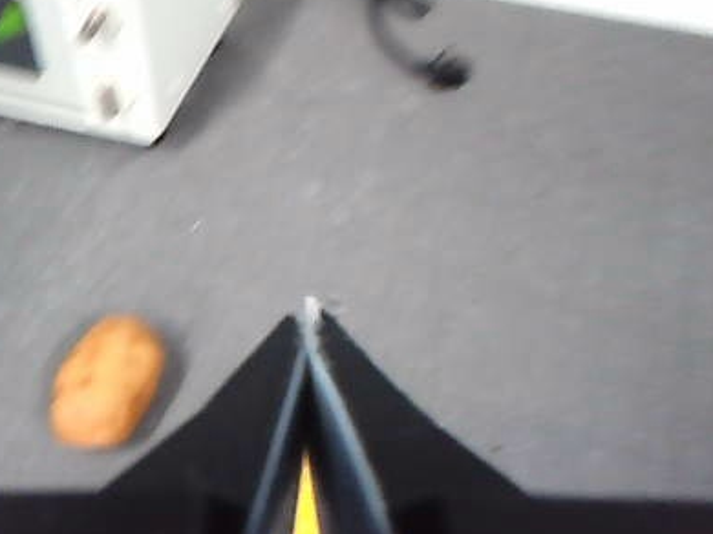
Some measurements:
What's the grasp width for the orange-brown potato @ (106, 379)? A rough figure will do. 0.06 m
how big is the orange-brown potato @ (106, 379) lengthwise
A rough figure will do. 0.09 m
